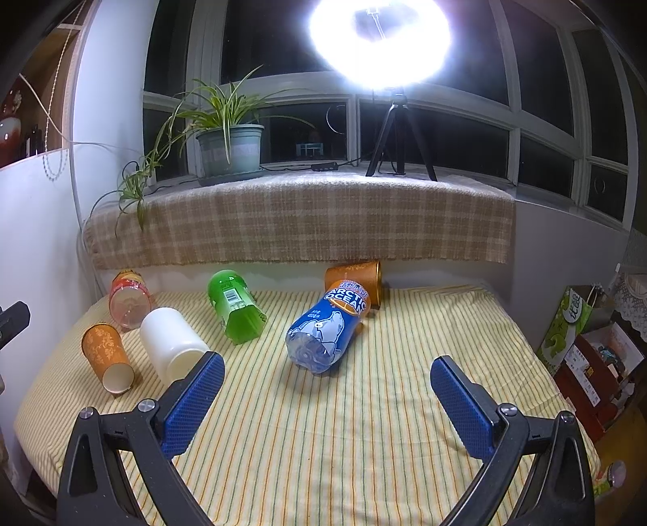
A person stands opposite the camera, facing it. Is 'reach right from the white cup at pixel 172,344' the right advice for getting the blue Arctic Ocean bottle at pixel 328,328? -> no
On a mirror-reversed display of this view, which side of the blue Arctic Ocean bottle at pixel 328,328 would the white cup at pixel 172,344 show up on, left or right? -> right
